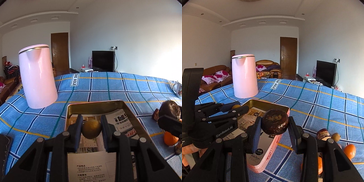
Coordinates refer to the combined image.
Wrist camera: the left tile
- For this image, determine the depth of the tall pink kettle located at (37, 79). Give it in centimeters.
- 23.4 cm
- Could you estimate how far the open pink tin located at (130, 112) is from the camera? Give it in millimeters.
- 187 mm
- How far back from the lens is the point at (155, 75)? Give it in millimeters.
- 1041 mm
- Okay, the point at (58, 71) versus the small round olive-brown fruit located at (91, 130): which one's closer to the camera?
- the small round olive-brown fruit located at (91, 130)
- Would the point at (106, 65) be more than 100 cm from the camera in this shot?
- yes
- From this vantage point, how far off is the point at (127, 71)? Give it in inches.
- 59.4 in
